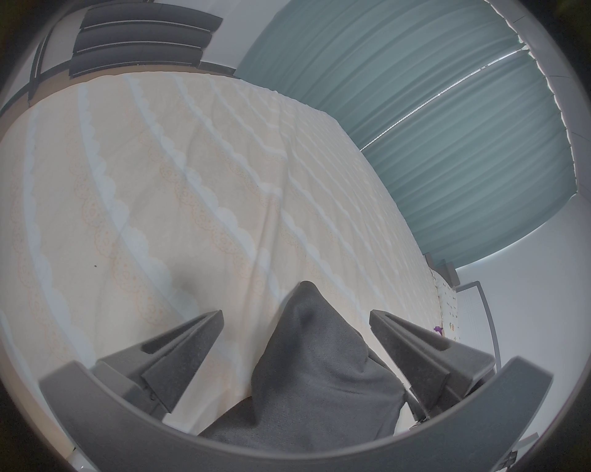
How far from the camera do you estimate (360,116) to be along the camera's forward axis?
1.114 metres

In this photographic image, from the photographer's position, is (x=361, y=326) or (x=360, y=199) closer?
(x=361, y=326)

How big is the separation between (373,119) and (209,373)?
5.401 ft

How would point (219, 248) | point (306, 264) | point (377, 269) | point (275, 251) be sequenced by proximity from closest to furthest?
point (219, 248), point (275, 251), point (306, 264), point (377, 269)

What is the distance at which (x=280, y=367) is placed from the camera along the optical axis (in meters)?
0.096

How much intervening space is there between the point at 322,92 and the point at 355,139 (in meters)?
0.537

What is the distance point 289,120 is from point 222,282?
420 millimetres

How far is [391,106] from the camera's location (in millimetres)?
948

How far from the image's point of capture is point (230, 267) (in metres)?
0.127

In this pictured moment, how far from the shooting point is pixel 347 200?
1.192 feet

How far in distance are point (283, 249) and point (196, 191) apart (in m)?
0.106

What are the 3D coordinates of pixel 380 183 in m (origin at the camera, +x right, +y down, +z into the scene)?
(0.558, -0.338, 0.931)

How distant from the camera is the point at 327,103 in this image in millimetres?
1172

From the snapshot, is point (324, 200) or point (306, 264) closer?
point (306, 264)

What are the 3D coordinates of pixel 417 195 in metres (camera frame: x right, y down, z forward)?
(1.152, -0.377, 1.238)

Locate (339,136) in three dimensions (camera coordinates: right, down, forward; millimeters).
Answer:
(235, -515, 728)

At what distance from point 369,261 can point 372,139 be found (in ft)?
4.428

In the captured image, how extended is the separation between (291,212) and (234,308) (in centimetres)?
13.6

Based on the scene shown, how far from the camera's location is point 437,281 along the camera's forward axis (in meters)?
1.077

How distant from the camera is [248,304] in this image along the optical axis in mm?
123

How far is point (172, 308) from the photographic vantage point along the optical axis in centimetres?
8.6

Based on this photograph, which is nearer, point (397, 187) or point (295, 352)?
point (295, 352)

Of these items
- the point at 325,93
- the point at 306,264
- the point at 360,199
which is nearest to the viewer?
the point at 306,264
